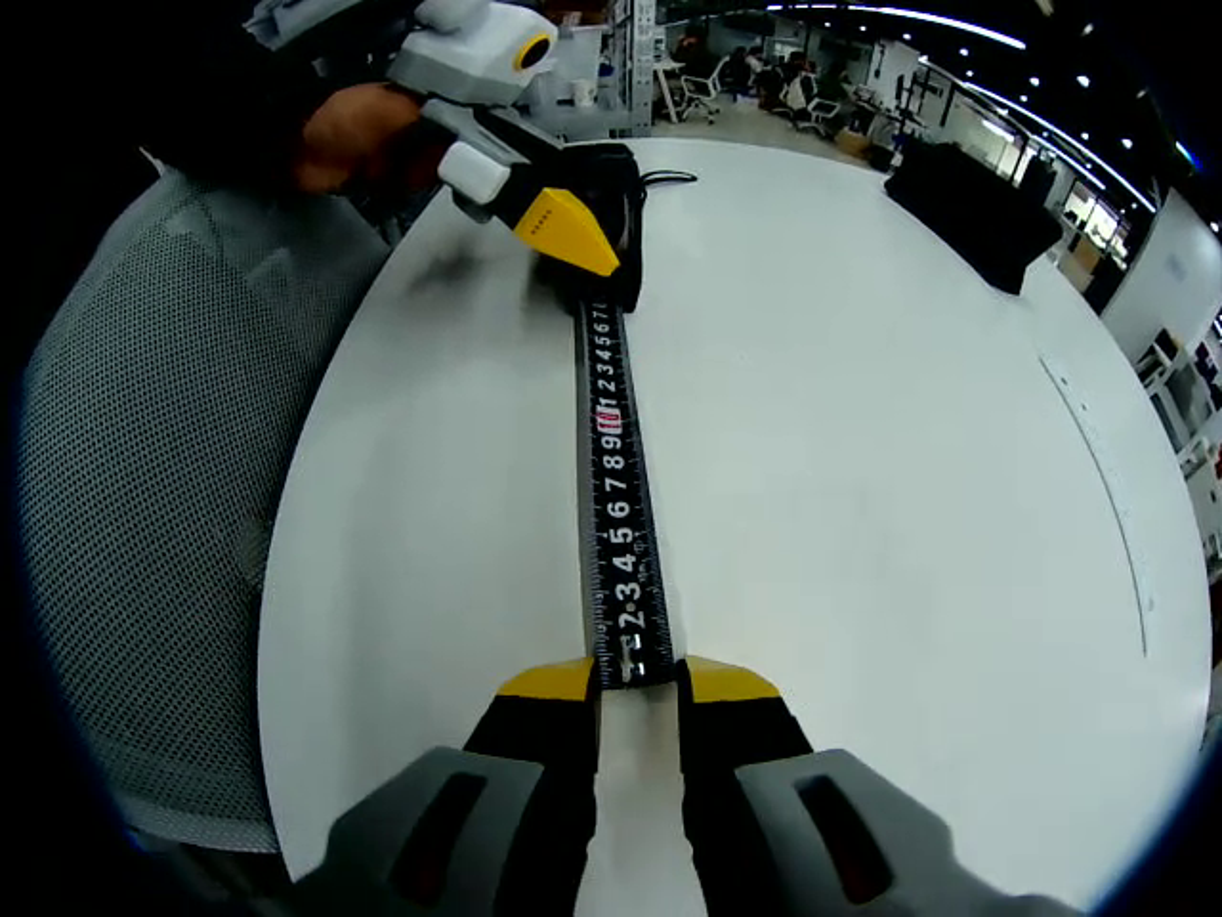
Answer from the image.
**Question:** how wide the tape measure located at column 634, row 654 is? (in millimeters) Just the number.
**Answer:** 24

**Question:** Please report the distance between the lens and the tape measure located at column 634, row 654. (in millimeters) Just the number.
**Answer:** 114

